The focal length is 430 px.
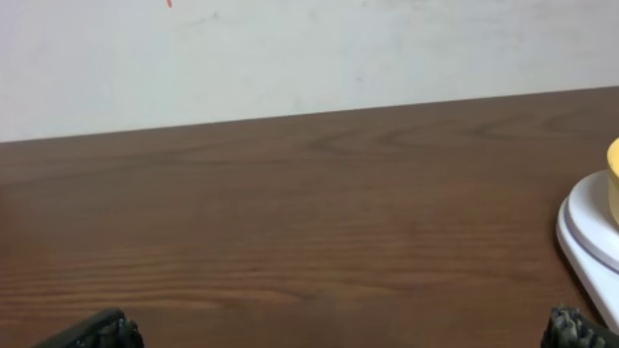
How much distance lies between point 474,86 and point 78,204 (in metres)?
0.51

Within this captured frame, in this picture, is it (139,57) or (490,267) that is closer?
(490,267)

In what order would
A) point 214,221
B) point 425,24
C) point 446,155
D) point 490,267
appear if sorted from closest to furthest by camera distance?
point 490,267 → point 214,221 → point 446,155 → point 425,24

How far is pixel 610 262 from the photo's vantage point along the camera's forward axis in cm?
26.6

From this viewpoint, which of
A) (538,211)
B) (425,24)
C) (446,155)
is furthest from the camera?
(425,24)

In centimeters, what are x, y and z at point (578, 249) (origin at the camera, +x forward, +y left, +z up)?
(28.8, -19.1, -5.3)

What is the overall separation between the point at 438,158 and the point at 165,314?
12.21 inches

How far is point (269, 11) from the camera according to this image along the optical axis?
544mm

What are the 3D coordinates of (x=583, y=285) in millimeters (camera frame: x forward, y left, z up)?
(275, -187, -76)

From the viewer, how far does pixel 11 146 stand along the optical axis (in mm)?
621

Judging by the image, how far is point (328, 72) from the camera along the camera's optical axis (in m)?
0.58

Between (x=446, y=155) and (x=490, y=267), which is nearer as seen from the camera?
(x=490, y=267)

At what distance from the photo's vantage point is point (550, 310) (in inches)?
10.80

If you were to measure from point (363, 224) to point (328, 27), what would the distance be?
288mm

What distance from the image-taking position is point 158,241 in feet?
1.29

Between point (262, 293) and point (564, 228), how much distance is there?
0.23m

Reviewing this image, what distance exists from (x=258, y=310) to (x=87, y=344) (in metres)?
0.24

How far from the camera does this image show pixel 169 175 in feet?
1.64

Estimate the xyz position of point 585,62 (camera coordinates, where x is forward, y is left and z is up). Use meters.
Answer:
(0.563, -0.379, 0.153)

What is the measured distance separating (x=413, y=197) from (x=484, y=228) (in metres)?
0.07

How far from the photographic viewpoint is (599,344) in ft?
0.24

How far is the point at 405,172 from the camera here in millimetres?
445

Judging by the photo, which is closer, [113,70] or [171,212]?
[171,212]
